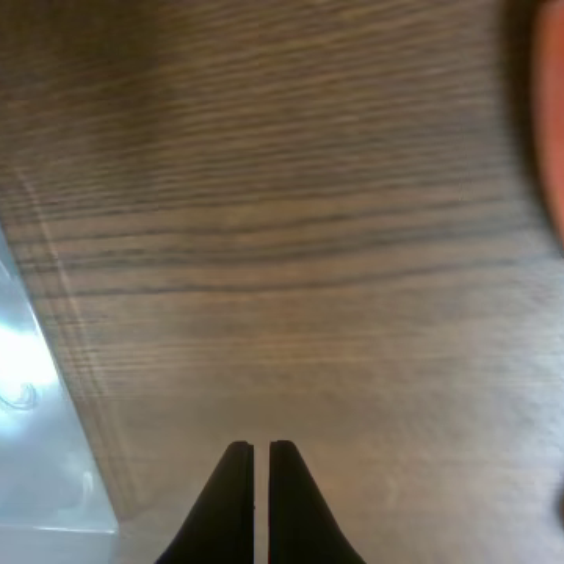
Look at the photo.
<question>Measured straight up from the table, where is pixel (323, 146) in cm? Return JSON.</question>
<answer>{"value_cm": 0.0}</answer>
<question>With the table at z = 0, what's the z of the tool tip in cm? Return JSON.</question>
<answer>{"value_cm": 7.5}</answer>
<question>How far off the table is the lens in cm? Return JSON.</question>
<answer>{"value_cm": 14.4}</answer>
